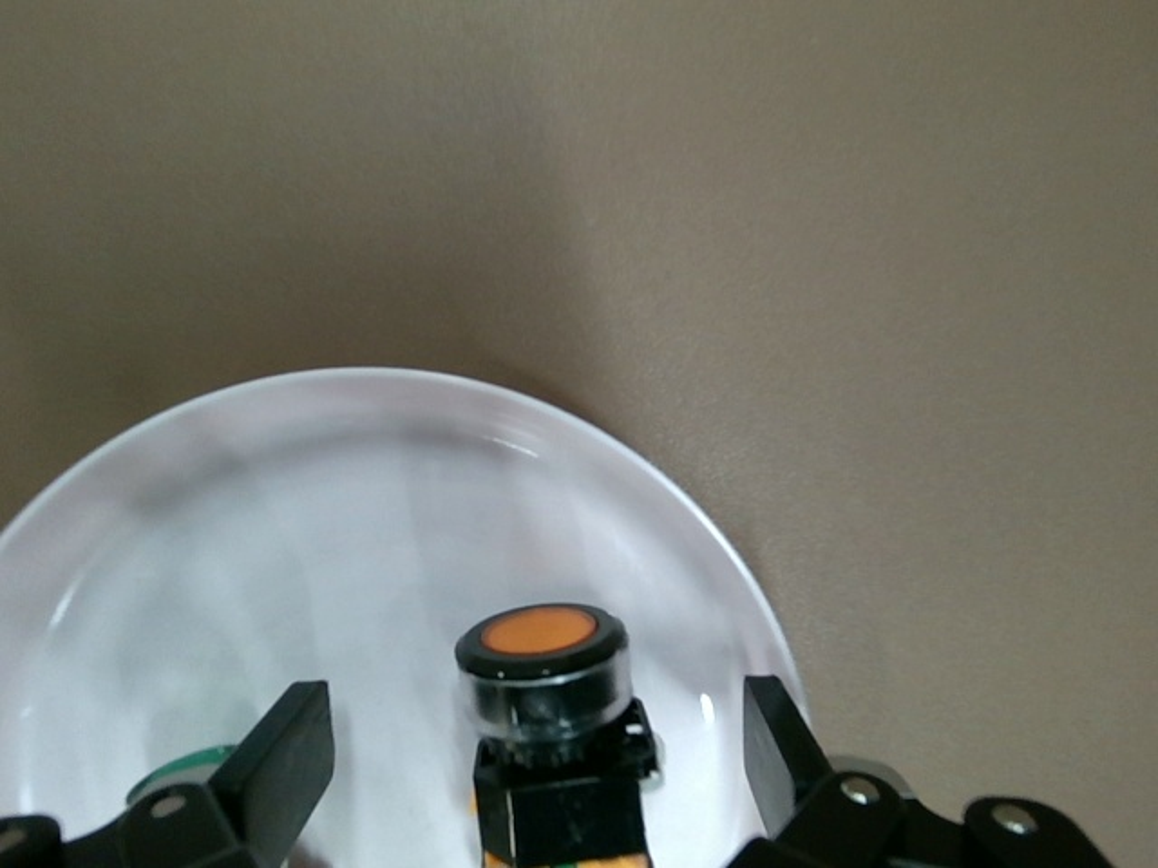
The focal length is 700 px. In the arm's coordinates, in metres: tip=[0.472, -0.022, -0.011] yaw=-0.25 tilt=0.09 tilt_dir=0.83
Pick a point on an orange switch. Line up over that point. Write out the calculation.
Orange switch: at (545, 709)
Where the gripper would land: (537, 691)
Offset right in the image ~ 0.002 m
Offset up in the image ~ 0.011 m (as if seen from straight overhead; perspective puts the point's pixel below the landing spot)
Image right, in the arm's axes = (cos(yaw), sin(yaw)) = (cos(-0.25), sin(-0.25)) = (0.969, -0.247)
Image up, in the arm's axes = (-sin(yaw), cos(yaw)) = (0.247, 0.969)
Move = offset right * image right + offset up * image up = 0.002 * (0.969, -0.247) + 0.011 * (0.247, 0.969) = (0.005, 0.010) m
New position = tip + move = (0.472, -0.022) + (0.005, 0.010) = (0.477, -0.012) m
Length of the move = sqrt(0.005**2 + 0.010**2) = 0.011 m
Already lined up (within 0.02 m)? 0.011 < 0.02, so yes
